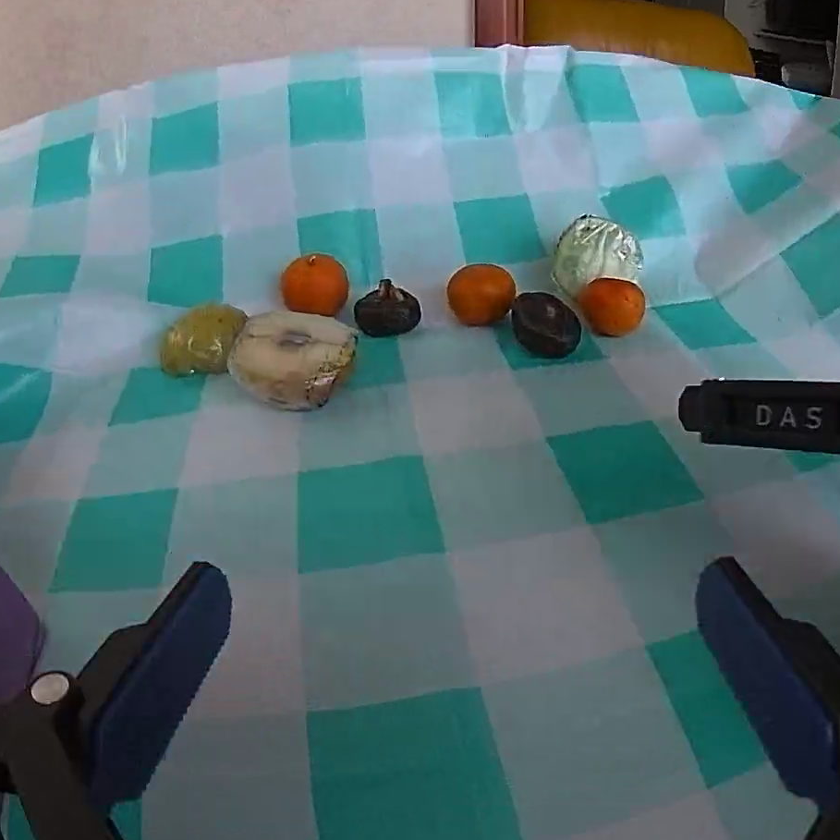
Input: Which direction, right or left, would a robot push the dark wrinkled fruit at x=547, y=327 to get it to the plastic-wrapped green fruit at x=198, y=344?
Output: left
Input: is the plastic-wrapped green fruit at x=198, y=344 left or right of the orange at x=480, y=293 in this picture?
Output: left
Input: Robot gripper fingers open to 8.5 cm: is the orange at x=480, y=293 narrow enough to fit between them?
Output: Yes.
